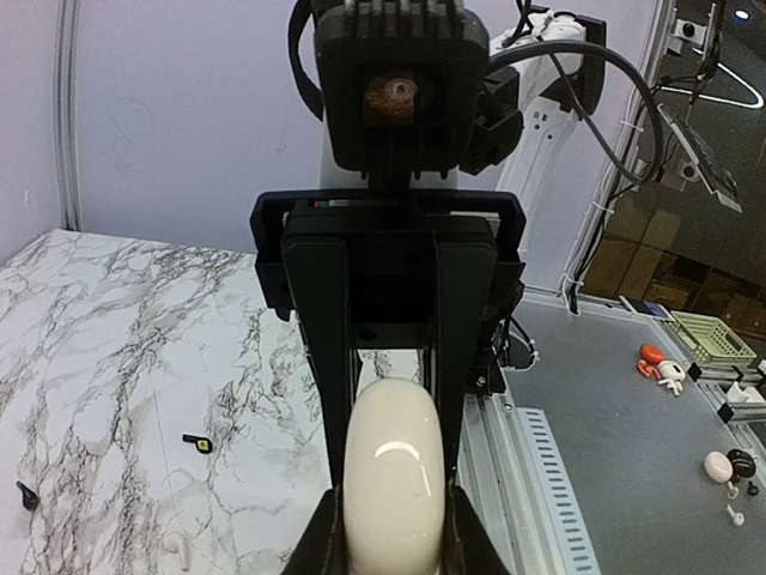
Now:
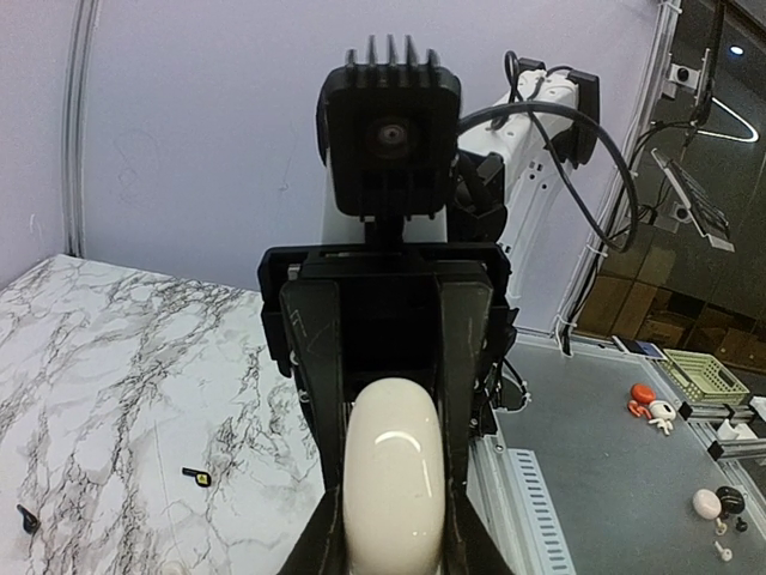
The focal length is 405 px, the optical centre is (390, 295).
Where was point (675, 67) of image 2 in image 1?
[680, 23]
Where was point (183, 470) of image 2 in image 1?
[184, 437]
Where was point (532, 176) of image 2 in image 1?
[536, 126]
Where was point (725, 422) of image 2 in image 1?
[735, 384]
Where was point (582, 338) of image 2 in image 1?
[589, 297]
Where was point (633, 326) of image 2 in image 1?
[639, 289]
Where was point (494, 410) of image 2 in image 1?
[502, 368]
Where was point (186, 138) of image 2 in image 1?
[180, 103]
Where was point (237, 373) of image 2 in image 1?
[238, 336]
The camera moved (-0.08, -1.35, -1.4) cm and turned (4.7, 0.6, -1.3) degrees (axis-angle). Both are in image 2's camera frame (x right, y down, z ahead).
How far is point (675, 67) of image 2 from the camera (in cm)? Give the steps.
Same point in image 1: (680, 23)
Lens distortion: too large to triangulate
Estimated depth ≈ 51.5 cm
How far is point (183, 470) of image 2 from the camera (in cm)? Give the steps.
Same point in image 1: (184, 437)
Lens distortion: too large to triangulate
Estimated depth ≈ 32.7 cm
